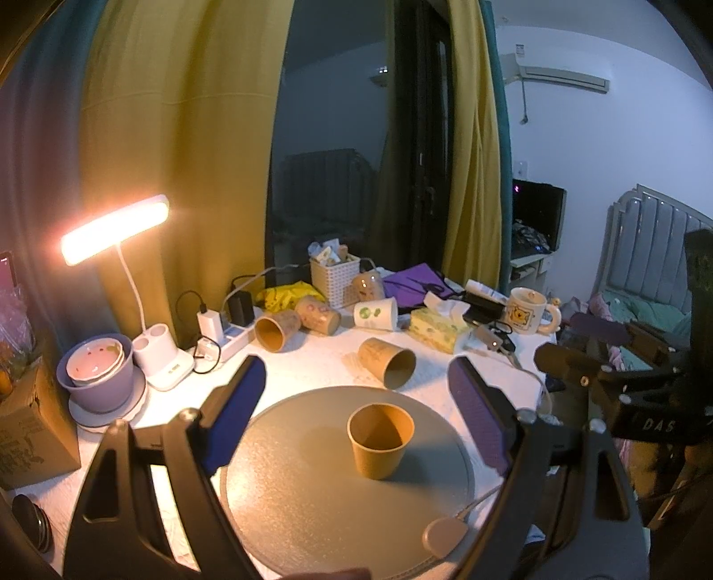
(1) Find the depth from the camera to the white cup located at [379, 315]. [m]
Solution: 0.557 meters
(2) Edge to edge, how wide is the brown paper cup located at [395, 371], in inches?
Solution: 2.4 inches
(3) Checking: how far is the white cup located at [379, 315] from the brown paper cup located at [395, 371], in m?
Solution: 0.137 meters
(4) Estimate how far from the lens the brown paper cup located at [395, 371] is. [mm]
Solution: 453 millimeters
